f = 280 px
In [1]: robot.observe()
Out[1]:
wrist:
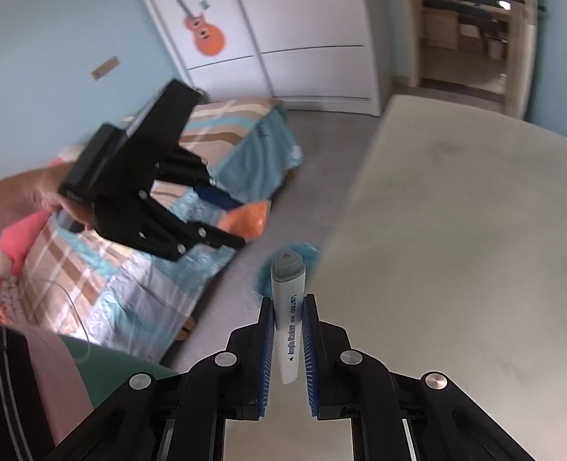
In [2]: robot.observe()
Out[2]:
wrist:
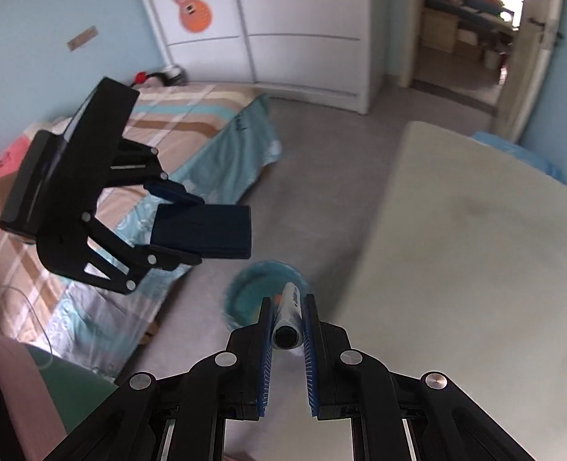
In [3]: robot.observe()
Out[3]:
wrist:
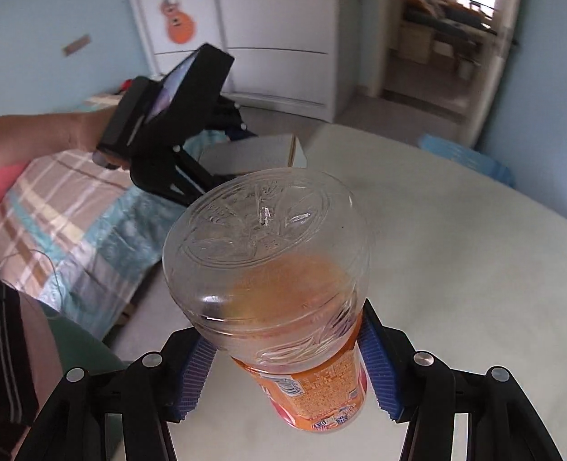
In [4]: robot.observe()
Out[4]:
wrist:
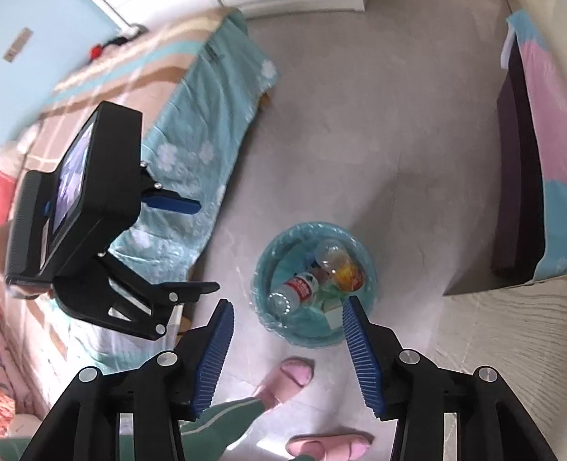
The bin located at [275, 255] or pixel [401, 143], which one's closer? bin located at [275, 255]
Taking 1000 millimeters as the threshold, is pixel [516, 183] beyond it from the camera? No.
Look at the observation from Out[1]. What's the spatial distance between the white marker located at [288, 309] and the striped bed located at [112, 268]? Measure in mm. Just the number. 981
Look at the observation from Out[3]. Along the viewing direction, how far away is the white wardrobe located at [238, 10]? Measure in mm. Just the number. 1438
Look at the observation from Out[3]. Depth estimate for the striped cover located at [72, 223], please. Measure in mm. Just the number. 887
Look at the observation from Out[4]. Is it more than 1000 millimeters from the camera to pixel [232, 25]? No.
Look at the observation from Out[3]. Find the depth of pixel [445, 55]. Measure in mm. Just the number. 2477
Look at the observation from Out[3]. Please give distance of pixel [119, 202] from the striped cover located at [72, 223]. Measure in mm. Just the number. 248
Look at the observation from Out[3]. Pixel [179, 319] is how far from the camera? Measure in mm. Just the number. 1084
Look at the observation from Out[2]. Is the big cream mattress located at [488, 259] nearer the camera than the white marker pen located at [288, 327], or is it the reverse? white marker pen
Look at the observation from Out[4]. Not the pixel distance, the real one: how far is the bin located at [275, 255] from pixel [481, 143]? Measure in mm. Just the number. 787
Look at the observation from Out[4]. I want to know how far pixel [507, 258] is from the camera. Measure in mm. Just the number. 581
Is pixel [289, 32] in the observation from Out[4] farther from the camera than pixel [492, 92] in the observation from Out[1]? No.
